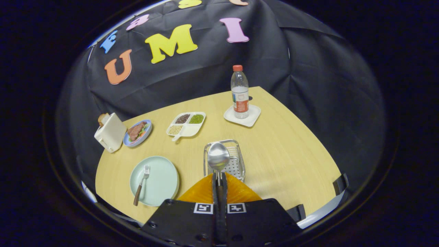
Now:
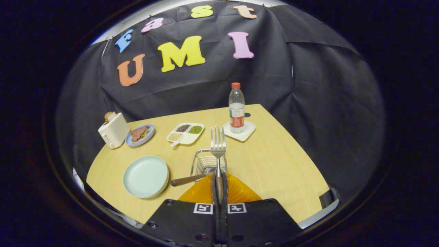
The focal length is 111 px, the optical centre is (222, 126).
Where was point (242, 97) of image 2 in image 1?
[245, 80]
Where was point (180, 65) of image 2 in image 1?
[171, 54]
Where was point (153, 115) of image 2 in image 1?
[148, 109]
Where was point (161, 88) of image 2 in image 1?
[153, 80]
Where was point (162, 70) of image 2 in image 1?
[152, 61]
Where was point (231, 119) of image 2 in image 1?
[235, 104]
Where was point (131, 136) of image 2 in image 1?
[128, 135]
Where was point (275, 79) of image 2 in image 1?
[272, 61]
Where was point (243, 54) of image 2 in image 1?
[238, 38]
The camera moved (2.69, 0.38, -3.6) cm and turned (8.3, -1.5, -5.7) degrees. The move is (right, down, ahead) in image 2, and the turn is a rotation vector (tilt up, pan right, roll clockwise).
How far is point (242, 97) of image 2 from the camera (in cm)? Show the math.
Same point in image 1: (245, 80)
Lens distortion: too large to triangulate
Estimated depth ~ 38.7 cm
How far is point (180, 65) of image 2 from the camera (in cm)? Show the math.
Same point in image 1: (171, 54)
Lens distortion: too large to triangulate
Estimated depth ~ 66.0 cm
